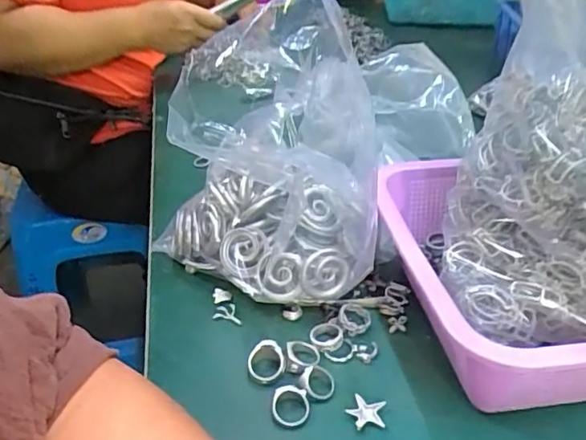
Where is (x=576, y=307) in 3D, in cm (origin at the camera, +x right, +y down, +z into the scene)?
(16.8, 5.2, 33.6)

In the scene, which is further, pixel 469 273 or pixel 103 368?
pixel 469 273

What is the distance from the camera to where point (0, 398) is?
0.237 m

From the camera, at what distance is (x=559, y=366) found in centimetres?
28.7

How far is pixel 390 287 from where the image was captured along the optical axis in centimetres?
42.9

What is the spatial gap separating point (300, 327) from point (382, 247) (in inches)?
4.60

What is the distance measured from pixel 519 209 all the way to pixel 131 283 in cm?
108.8

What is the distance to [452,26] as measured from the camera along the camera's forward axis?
1.101 meters

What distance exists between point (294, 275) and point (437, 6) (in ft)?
2.700

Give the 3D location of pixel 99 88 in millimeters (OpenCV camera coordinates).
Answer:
(-290, -197, 847)

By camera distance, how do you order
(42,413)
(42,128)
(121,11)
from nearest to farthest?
(42,413)
(121,11)
(42,128)

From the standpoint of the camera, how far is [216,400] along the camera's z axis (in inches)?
14.25

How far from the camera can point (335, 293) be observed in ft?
1.365

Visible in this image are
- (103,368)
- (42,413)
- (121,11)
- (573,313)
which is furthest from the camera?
(121,11)

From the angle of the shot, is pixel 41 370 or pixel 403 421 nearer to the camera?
pixel 41 370

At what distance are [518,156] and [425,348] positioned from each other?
0.147 m

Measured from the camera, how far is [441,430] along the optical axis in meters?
0.345

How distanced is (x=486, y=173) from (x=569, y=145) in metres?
0.072

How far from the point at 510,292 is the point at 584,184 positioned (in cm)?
7.5

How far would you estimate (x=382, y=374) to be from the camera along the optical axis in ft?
1.247

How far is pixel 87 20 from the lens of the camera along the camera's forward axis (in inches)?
29.88

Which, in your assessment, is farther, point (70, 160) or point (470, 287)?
point (70, 160)

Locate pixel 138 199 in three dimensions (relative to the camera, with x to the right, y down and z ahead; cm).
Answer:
(-24.1, -3.2, 88.1)
